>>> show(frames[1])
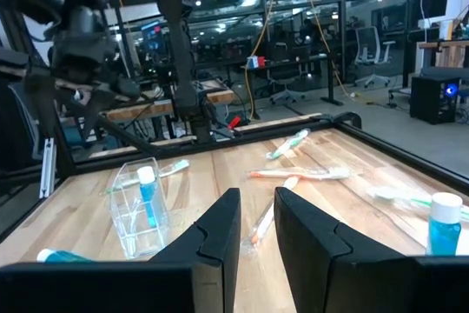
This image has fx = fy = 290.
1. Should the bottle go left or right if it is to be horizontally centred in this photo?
Left
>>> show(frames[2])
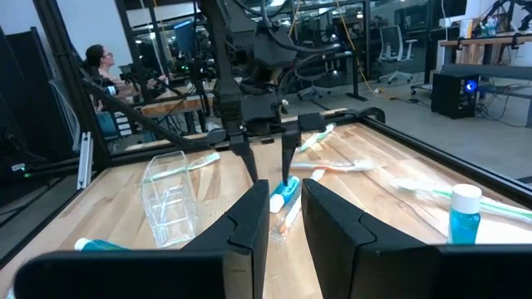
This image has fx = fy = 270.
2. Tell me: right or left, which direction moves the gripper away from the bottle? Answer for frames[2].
Left
